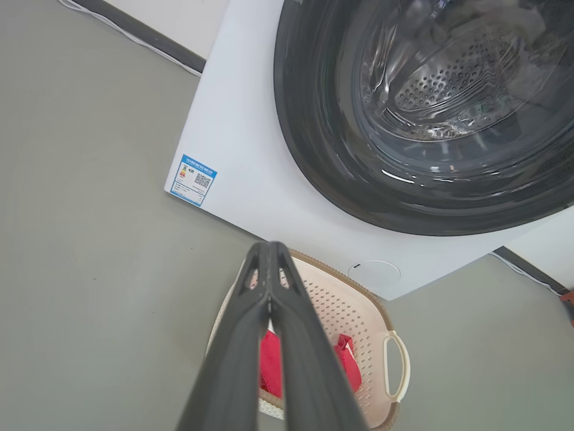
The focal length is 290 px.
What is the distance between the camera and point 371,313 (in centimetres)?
54.1

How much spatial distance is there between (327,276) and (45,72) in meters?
0.766

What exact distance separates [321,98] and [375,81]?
0.275 ft

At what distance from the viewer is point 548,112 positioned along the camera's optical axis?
39.4 cm

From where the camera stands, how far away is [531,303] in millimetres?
1146

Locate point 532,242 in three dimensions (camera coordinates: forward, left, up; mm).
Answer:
(1154, -956, -104)

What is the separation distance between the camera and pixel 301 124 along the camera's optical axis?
0.425 meters

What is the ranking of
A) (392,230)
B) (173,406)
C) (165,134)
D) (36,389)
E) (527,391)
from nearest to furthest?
(36,389) → (173,406) → (392,230) → (165,134) → (527,391)

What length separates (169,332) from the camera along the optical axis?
465 mm

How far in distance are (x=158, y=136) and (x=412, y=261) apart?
0.645m

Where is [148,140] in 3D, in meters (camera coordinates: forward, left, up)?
(0.658, 0.325, 0.174)

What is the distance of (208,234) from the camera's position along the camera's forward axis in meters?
0.604

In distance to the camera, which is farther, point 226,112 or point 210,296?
point 210,296

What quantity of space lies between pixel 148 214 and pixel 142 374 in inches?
11.16

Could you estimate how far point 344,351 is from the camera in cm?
50.3

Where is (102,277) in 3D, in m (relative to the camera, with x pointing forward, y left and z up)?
(0.457, 0.301, -0.101)

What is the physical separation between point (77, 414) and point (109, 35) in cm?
93.9

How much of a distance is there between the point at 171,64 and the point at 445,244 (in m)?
0.870

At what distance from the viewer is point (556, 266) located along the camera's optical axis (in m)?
1.233

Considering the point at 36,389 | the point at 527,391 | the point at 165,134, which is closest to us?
the point at 36,389

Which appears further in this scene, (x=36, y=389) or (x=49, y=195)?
(x=49, y=195)

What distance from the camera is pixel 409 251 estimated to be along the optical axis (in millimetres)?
606
